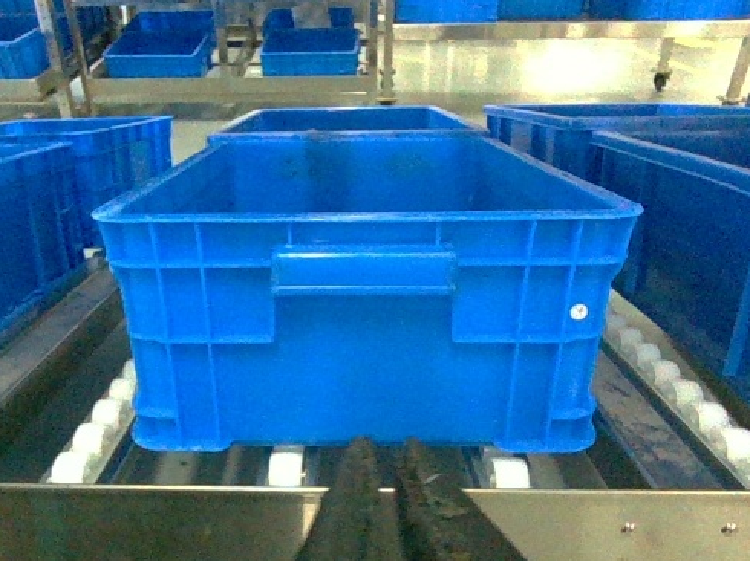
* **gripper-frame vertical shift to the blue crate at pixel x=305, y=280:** 3.2 inches down
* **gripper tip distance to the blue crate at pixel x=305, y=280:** 9.9 inches
